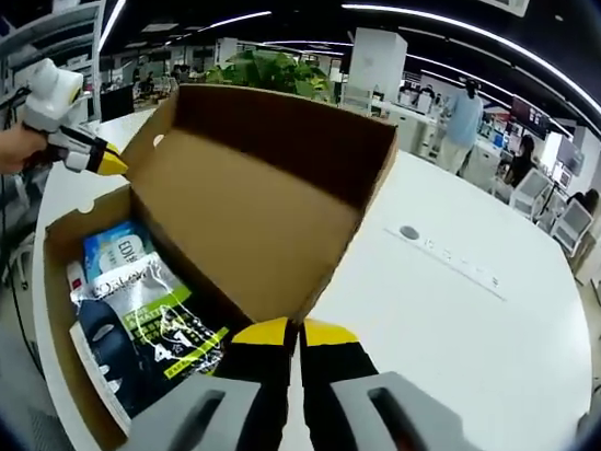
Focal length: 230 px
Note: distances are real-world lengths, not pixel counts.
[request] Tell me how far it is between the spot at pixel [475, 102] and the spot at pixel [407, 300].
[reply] 257.8 centimeters.
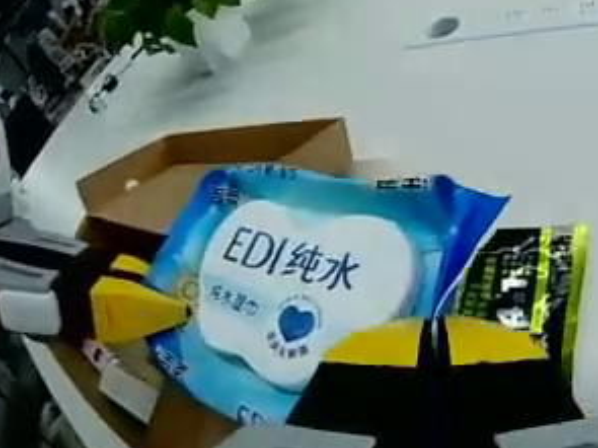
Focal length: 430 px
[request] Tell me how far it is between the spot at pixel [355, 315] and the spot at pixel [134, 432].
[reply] 23.0 centimeters.
